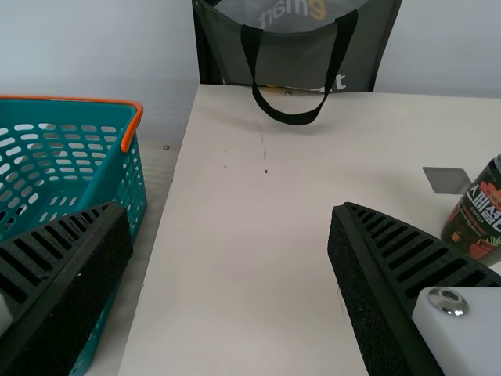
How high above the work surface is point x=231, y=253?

About 0.000 m.

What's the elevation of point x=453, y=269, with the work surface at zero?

About 0.237 m.

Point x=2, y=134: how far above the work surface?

About 0.000 m.

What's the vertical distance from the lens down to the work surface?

About 0.310 m.

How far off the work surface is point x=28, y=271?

About 0.235 m.

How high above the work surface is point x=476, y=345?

About 0.251 m.

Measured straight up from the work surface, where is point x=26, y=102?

About 0.038 m.

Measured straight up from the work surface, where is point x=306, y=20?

About 0.075 m.

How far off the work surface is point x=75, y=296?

About 0.231 m.

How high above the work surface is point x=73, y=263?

About 0.232 m.

